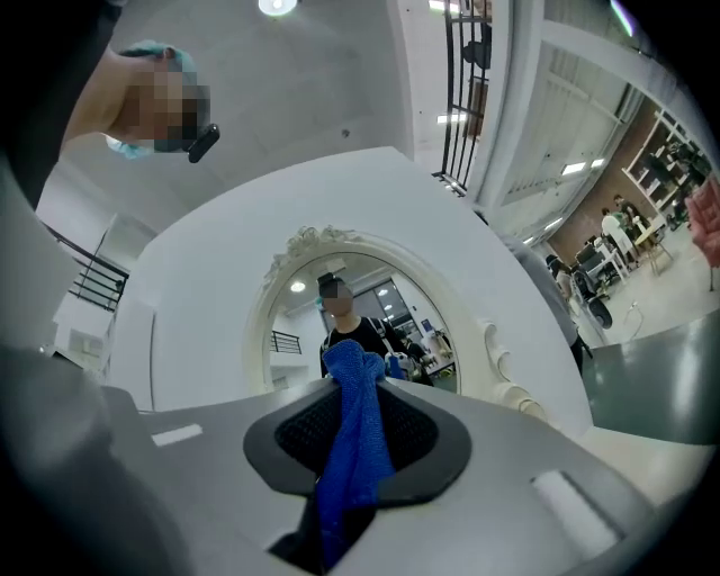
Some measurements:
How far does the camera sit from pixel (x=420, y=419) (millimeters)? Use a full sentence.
In this image, the depth of pixel (x=420, y=419) is roughly 60 millimeters.

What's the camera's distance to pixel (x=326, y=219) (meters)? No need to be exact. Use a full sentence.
Measured from the camera, pixel (x=326, y=219) is 0.56 meters away.

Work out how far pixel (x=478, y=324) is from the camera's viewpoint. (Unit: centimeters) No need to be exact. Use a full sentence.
From the lens, pixel (x=478, y=324) is about 30 centimeters away.

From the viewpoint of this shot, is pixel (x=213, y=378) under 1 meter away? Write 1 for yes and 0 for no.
1

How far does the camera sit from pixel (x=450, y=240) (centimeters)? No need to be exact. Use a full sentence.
The distance from the camera to pixel (x=450, y=240) is 43 centimeters.

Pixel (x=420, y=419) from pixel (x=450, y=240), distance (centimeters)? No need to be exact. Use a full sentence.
distance from pixel (x=420, y=419) to pixel (x=450, y=240) is roughly 48 centimeters

